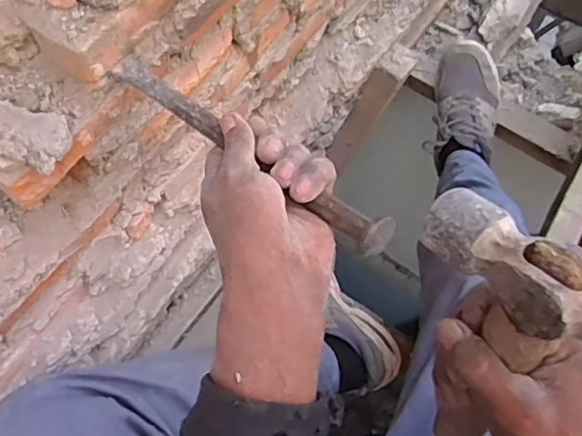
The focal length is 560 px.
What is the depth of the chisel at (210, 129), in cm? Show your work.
Endpoints: (111, 74), (387, 244)
True span ≈ 23.1 cm
Span in pixels = sqrt((387 - 111)^2 + (244 - 74)^2) = 324 px
Depth = focal length * true span / span in pixels = 560 * 23.1 / 324 = 39.9 cm
